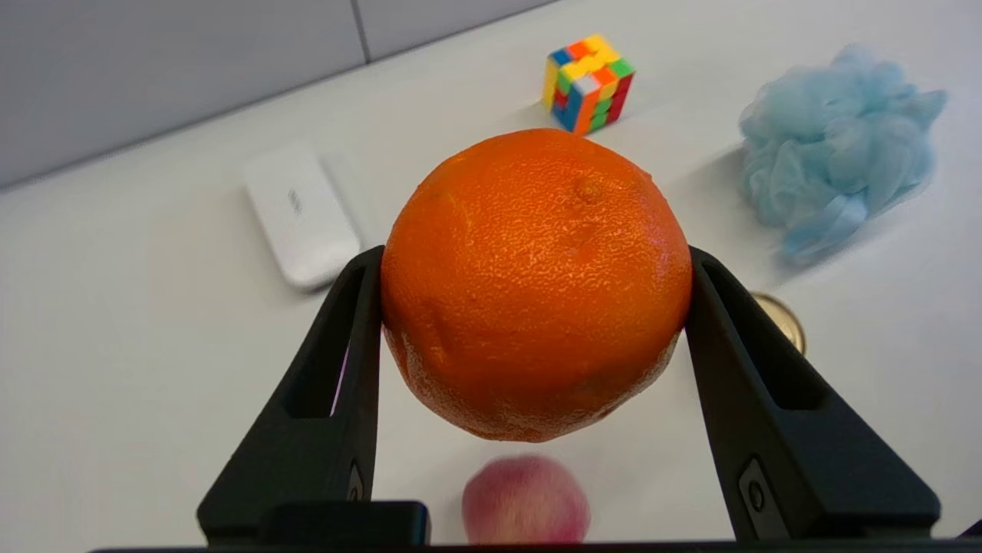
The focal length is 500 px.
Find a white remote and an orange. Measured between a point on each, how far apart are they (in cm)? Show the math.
White remote: at (308, 229), depth ≈ 38.2 cm
Orange: at (537, 263), depth ≈ 9.0 cm
Gap in the image plane ≈ 15.8 cm
Depth gap = 38.2 - 9.0 = 29.2 cm
Distance = √(gap in the image plane² + depth gap²) = √(15.8² + 29.2²) = 33.2 cm
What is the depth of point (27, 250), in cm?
40.3
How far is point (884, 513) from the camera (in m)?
0.063
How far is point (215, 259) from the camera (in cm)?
40.3
